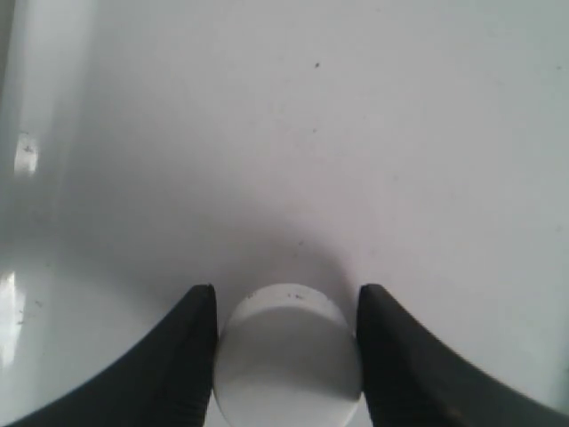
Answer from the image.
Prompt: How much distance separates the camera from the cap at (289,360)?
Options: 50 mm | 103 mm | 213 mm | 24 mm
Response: 103 mm

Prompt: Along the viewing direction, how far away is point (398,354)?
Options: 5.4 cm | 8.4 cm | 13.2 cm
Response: 8.4 cm

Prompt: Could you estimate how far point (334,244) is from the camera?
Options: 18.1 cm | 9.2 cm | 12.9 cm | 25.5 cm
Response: 12.9 cm

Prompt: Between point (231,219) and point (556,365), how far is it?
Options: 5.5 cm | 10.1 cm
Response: 10.1 cm

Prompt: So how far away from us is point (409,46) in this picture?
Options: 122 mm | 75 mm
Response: 122 mm

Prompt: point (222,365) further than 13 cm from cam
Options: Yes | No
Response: No

